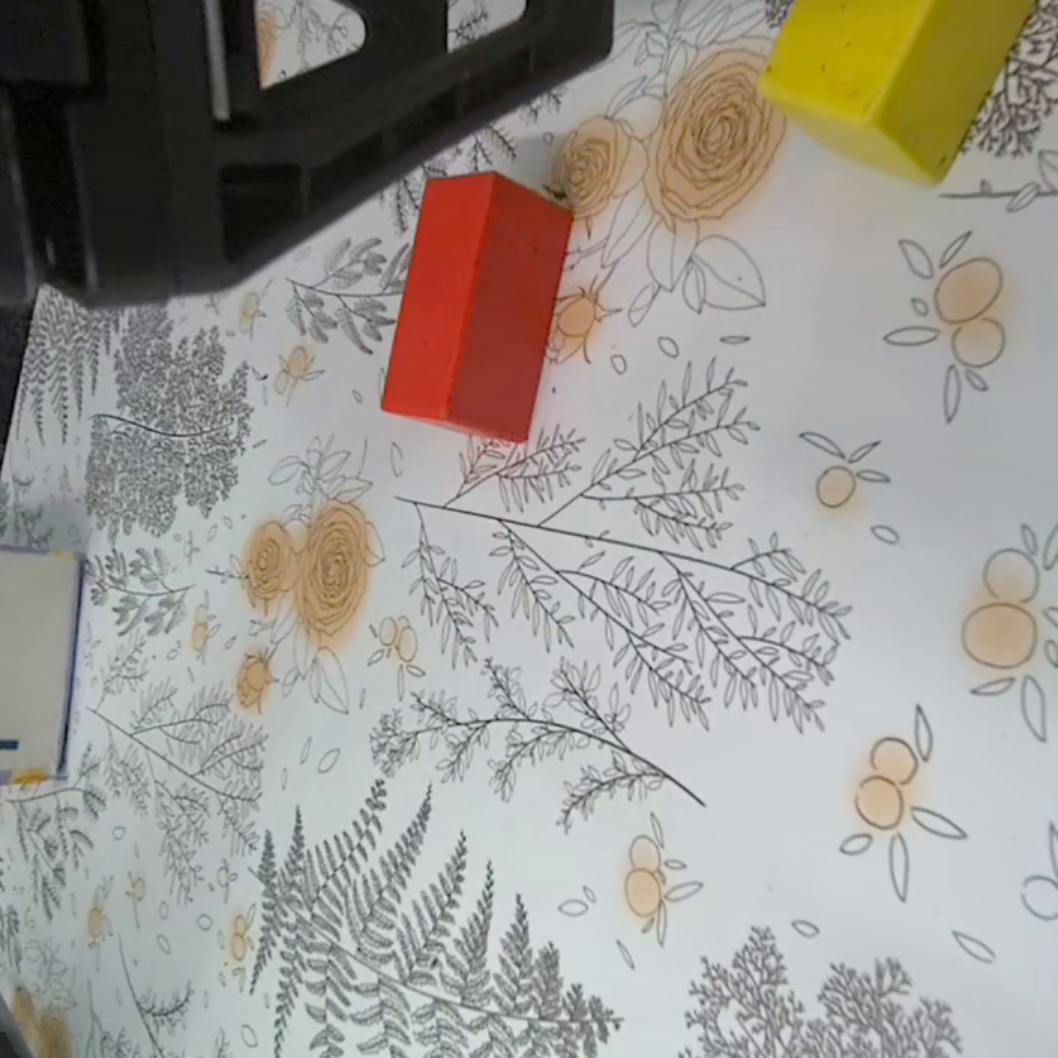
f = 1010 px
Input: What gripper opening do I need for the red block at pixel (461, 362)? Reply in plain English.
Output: The width across the red block at pixel (461, 362) works out to 3.9 cm.
